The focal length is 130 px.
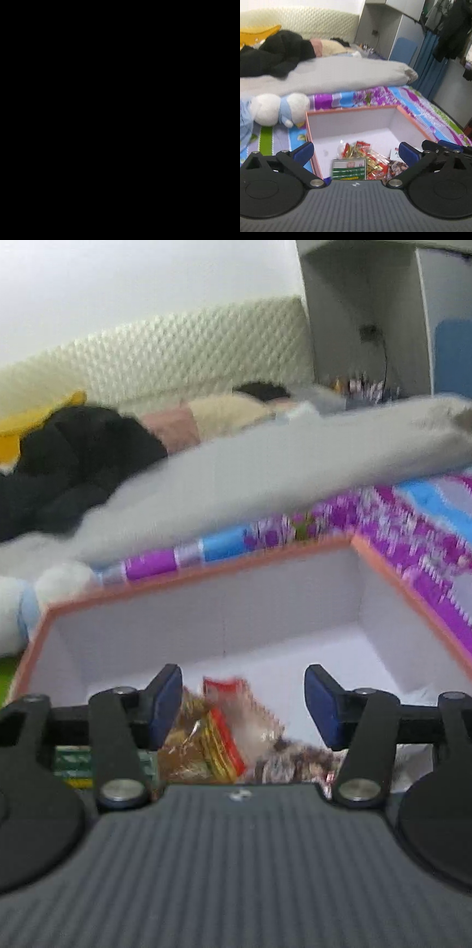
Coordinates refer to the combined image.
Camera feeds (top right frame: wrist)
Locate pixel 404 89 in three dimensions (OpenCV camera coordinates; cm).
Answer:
(35.0, -18.8, 91.4)

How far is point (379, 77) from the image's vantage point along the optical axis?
807 millimetres

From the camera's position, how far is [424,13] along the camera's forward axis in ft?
4.878

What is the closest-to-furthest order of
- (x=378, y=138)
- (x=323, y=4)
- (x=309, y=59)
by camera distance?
1. (x=378, y=138)
2. (x=309, y=59)
3. (x=323, y=4)

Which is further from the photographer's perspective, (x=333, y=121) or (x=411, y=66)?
(x=411, y=66)

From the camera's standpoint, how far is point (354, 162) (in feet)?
0.973

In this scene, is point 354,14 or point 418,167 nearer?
point 418,167

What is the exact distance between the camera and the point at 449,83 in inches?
74.23

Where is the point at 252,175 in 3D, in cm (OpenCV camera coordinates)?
(-5.8, 3.4, 5.3)

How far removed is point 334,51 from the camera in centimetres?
105.1

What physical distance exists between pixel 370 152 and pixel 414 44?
1659mm

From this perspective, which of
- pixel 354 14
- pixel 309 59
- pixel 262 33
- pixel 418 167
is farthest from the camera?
pixel 354 14

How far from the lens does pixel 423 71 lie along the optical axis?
218.5 centimetres

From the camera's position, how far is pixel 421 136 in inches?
15.62

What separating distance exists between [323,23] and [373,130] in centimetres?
166.8

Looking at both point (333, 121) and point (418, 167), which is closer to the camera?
point (418, 167)

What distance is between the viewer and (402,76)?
95.0 centimetres

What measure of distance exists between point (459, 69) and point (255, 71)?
2550 mm

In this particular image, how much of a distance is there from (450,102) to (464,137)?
168.8 centimetres

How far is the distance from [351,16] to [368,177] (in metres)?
2.012

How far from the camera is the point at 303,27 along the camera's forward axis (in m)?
1.359

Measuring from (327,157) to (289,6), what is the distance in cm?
181.1

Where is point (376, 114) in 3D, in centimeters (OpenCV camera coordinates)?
(7.3, -0.5, 47.1)
